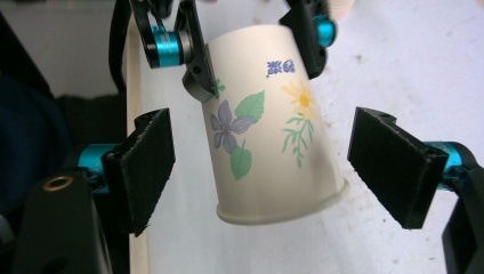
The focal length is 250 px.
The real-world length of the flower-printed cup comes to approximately 8.3 cm.
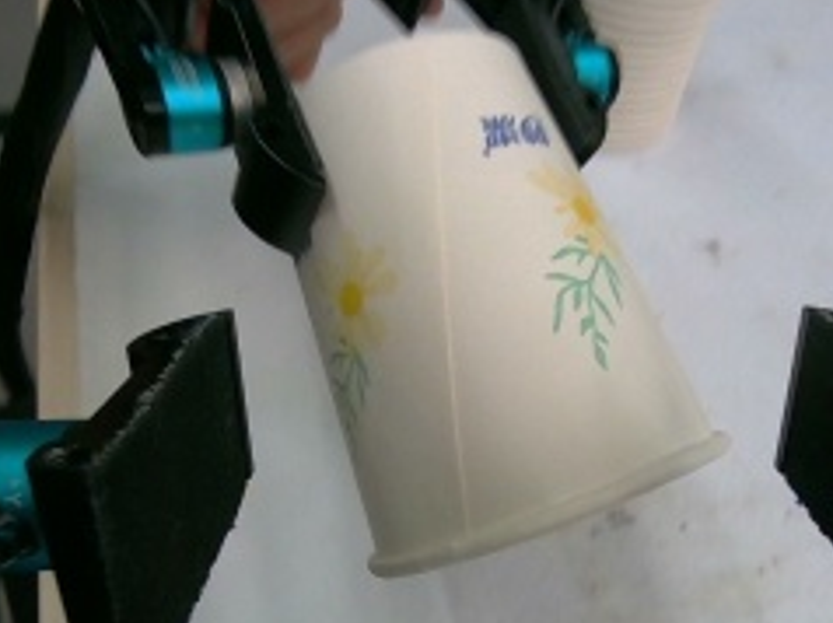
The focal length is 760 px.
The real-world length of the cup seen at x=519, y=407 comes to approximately 8.0 cm.
